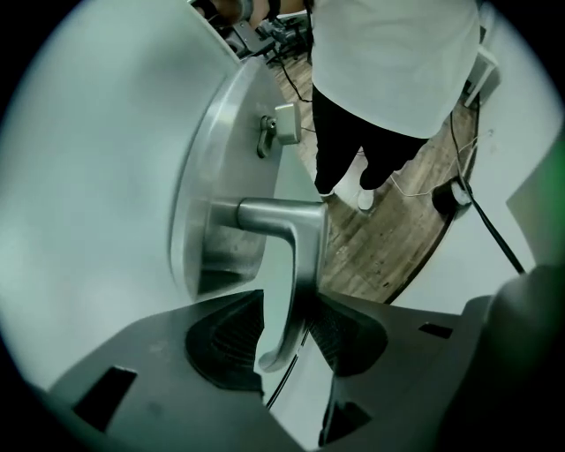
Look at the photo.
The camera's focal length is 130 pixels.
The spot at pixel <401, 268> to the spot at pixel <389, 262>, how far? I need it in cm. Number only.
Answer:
10.3
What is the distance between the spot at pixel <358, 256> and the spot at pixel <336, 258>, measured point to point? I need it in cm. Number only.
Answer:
16.7
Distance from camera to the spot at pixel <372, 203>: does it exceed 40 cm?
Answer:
yes
